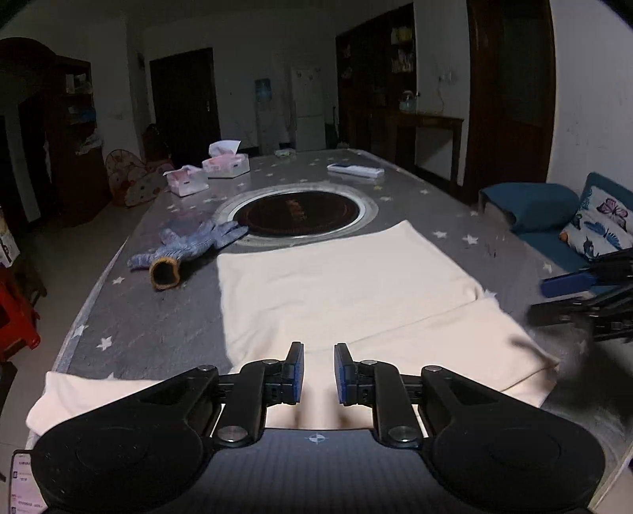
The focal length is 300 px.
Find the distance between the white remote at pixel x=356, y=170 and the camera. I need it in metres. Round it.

The camera is 0.72 m from the white remote at pixel x=356, y=170.

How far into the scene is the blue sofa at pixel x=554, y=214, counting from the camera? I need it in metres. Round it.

Close to 1.06 m.

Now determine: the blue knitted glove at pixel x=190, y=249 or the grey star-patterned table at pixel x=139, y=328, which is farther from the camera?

I think the blue knitted glove.

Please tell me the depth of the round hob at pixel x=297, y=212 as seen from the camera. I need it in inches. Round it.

It's about 21 in away.

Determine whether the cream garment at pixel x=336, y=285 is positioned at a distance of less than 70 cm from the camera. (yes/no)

Yes

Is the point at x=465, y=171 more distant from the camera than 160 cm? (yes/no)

Yes

